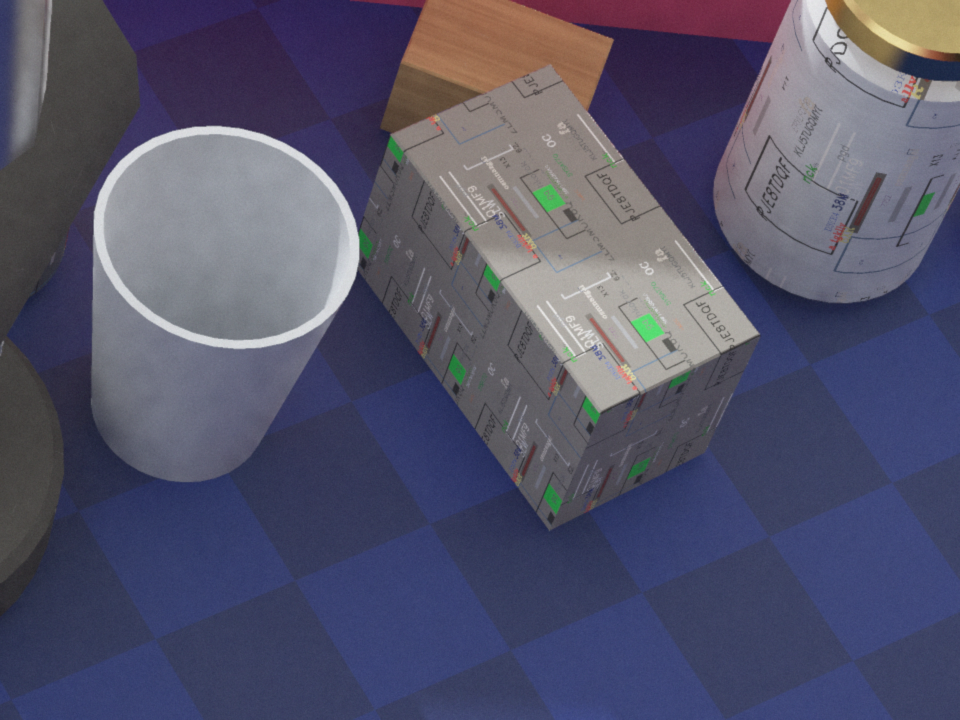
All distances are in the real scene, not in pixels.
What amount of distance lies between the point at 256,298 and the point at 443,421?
3.20 inches

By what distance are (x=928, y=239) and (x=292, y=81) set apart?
233mm

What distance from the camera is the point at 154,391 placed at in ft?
4.459

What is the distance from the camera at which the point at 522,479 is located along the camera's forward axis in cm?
143.4

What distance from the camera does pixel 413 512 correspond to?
1.426 metres

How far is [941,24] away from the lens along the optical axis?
1396 millimetres

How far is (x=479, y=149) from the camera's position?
1.419 metres

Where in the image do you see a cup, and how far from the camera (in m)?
[212,273], 1.417 m

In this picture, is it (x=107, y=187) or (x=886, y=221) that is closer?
(x=107, y=187)

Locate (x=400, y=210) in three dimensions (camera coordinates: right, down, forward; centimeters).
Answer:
(-2.7, -5.1, 143.0)

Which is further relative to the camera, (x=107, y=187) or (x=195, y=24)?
(x=195, y=24)

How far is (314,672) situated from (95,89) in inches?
9.73

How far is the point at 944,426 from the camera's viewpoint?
1491 millimetres

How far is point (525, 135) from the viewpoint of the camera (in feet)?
4.678

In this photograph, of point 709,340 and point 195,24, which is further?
point 195,24

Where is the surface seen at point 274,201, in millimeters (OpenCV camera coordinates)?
(-67, -52, 1385)

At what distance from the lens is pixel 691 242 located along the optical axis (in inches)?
59.53

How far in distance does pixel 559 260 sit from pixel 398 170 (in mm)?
65
